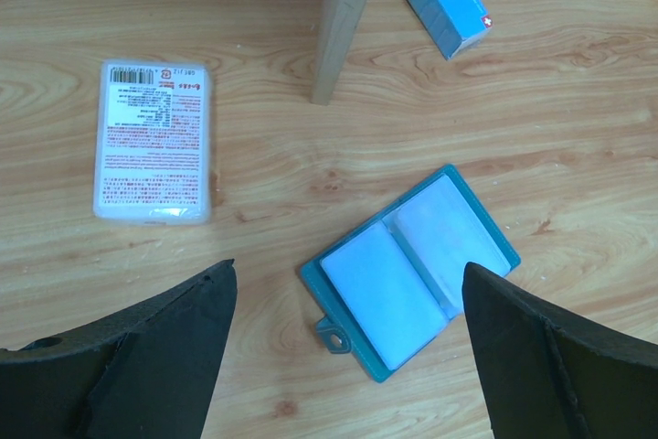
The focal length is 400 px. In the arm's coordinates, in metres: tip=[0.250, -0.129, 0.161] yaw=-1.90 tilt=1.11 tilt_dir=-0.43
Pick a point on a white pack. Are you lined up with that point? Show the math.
White pack: at (153, 157)
Where the gripper would land if it went straight down: (309, 288)
Error right in the image ≈ -0.108 m
Error up in the image ≈ 0.081 m
Image right, in the arm's axes = (cos(yaw), sin(yaw)) = (cos(-1.90), sin(-1.90)) = (-0.323, -0.946)
Image up, in the arm's axes = (-sin(yaw), cos(yaw)) = (0.946, -0.323)
Move = error right · image right + error up · image up = -0.108 · (-0.323, -0.946) + 0.081 · (0.946, -0.323) = (0.112, 0.076) m
Goal = tip + move = (0.250, -0.129) + (0.112, 0.076) = (0.362, -0.053) m
Distance to move = √(0.112² + 0.076²) = 0.135 m
Lined up (within 0.02 m)? 0.135 ≥ 0.02, so no
